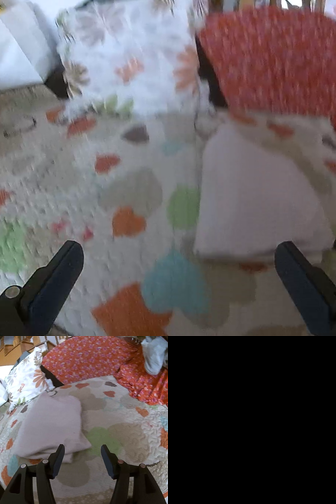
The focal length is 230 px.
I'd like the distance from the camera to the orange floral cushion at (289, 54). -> 57.1 centimetres
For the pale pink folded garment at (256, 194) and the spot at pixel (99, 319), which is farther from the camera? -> The pale pink folded garment at (256, 194)
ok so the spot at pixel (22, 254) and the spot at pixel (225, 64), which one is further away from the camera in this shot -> The spot at pixel (225, 64)
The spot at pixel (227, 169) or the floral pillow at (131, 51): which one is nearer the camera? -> The spot at pixel (227, 169)
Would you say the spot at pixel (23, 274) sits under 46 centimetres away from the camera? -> Yes
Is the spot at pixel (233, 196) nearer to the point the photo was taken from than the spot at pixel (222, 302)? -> No
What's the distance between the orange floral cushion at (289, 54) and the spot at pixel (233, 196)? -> 54.9 centimetres
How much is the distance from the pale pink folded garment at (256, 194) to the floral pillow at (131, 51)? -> 49.5 centimetres
